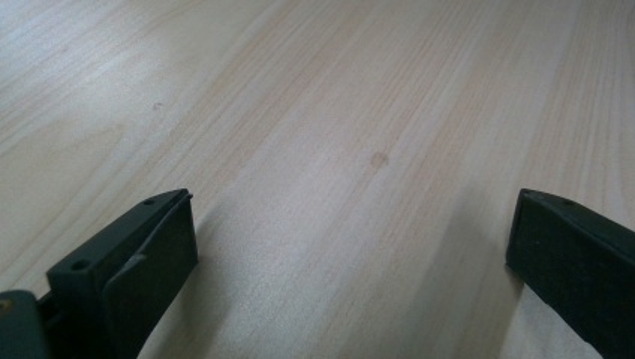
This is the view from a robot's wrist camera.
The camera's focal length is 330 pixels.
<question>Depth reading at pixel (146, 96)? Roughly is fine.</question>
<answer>13 centimetres or so.</answer>
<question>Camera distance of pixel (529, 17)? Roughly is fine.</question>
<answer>15 centimetres from the camera.</answer>
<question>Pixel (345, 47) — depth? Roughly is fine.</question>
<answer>That's 14 centimetres.</answer>
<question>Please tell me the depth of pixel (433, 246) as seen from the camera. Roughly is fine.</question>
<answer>Close to 10 centimetres.</answer>
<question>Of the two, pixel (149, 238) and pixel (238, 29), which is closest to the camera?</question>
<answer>Pixel (149, 238).</answer>
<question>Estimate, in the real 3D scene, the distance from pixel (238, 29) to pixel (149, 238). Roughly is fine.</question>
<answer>I'd say 11 centimetres.</answer>
